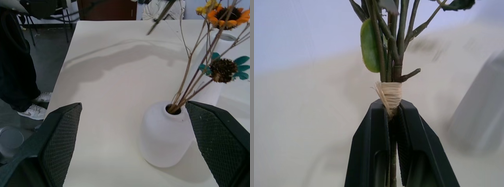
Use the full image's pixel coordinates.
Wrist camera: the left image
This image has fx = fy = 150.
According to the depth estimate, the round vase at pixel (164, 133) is 18.4 cm from the camera.
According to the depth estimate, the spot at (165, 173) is 23.0 cm from the camera.
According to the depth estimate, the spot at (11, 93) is 104.6 cm from the camera.
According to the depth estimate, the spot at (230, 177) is 6.2 cm from the camera.
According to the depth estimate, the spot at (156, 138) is 19.1 cm from the camera.
